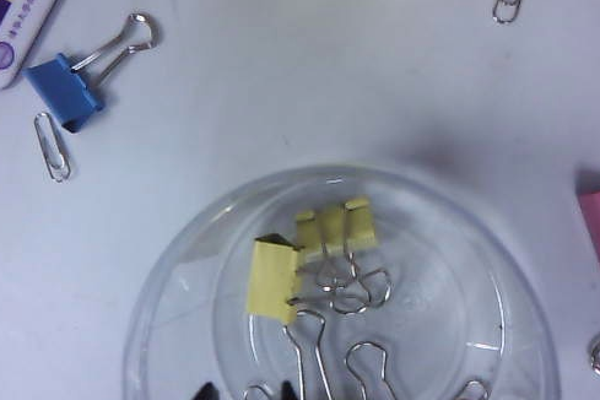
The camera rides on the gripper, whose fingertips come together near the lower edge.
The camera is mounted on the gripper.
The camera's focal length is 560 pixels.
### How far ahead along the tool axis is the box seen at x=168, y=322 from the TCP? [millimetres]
78mm along the approach axis.

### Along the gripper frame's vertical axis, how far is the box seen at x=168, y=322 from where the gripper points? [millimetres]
The gripper should go 67mm down.

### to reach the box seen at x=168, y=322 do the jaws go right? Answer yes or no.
No.

